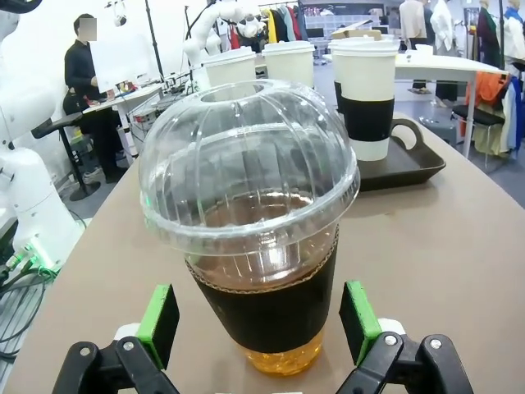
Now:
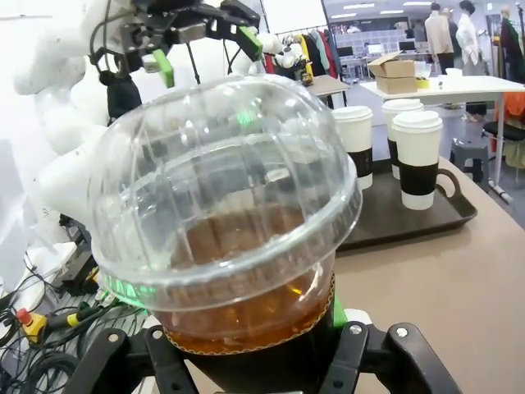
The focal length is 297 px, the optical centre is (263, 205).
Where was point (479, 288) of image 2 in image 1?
[450, 259]
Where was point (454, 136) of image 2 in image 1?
[421, 116]
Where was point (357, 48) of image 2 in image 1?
[328, 31]
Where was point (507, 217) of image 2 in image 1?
[483, 176]
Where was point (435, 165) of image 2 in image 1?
[389, 104]
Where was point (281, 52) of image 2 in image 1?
[243, 21]
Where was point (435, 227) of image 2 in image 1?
[388, 178]
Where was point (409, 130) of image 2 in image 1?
[353, 54]
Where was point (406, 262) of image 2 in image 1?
[345, 220]
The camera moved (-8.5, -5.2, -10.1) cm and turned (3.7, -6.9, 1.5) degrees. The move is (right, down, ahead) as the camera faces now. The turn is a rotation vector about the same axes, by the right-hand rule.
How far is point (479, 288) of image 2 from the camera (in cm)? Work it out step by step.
Same point in image 1: (450, 259)
Lens distortion: too large to triangulate
Depth by eye ≈ 31.6 cm
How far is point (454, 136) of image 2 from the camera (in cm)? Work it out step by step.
Same point in image 1: (421, 116)
Lens distortion: too large to triangulate
Depth by eye ≈ 292.0 cm
